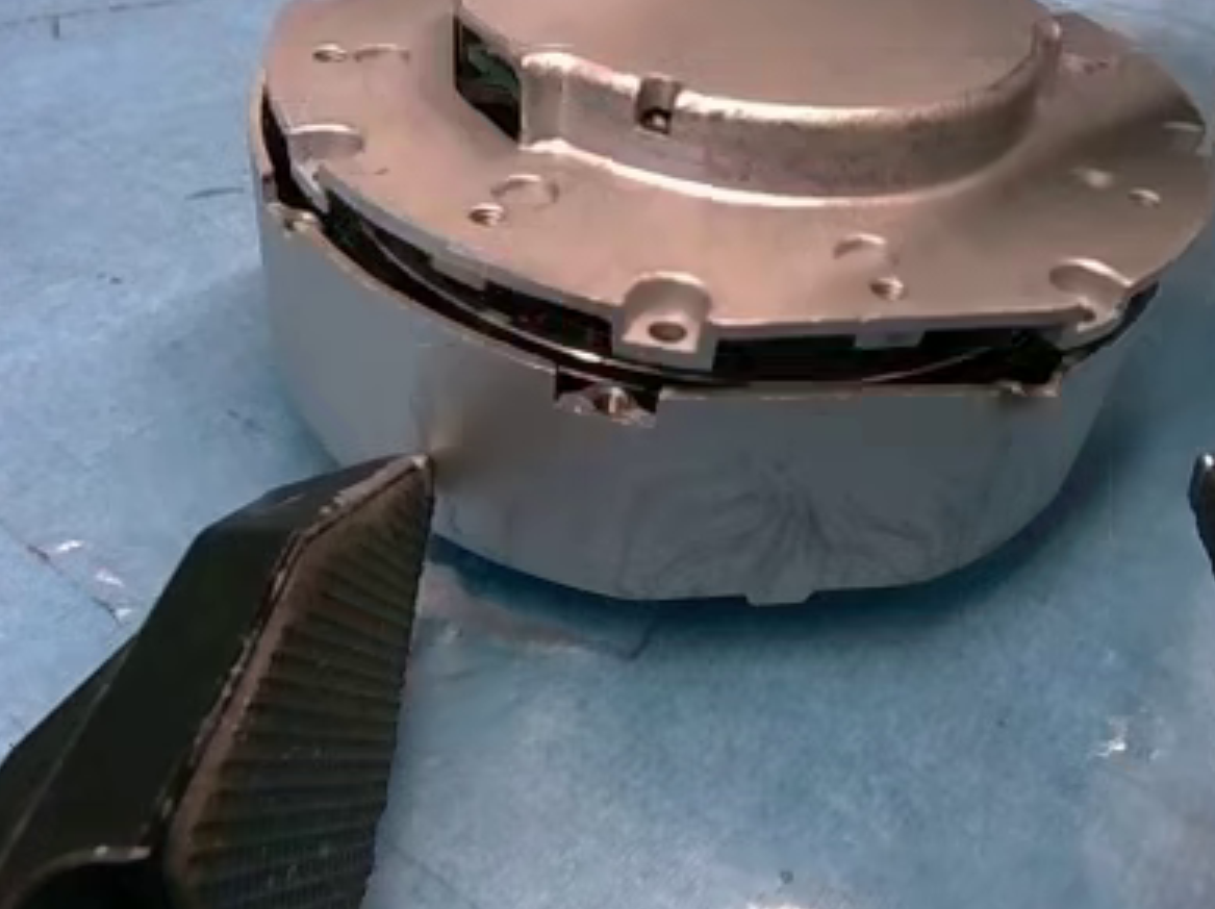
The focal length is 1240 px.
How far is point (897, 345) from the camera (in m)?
0.099
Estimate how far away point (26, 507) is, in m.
0.115
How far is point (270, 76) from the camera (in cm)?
11.2
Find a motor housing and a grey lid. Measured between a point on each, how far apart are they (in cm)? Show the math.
Motor housing: at (679, 473), depth ≈ 10.0 cm
Grey lid: at (713, 70), depth ≈ 10.4 cm
Difference across the image ≈ 3.4 cm
Depth difference = 10.4 - 10.0 = 0.4 cm
Total distance = sqrt(difference across the image^2 + depth difference^2) = sqrt(3.4^2 + 0.4^2) = 3.4 cm
